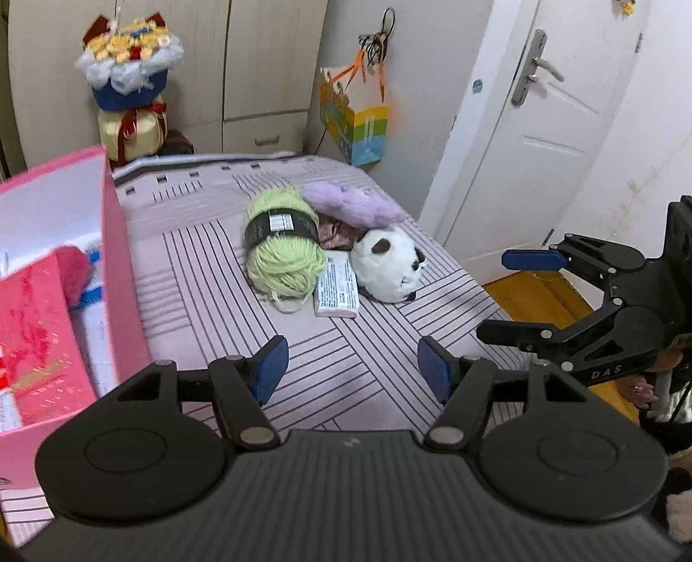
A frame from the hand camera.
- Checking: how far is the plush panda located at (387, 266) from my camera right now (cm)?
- 31.1 cm
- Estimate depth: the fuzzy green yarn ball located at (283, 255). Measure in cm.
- 27.8 cm
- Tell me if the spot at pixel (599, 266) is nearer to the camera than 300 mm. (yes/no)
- Yes
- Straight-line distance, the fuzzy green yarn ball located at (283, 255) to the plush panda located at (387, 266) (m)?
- 0.100 m
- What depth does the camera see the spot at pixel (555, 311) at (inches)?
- 54.0 in
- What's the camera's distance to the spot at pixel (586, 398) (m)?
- 0.062 m
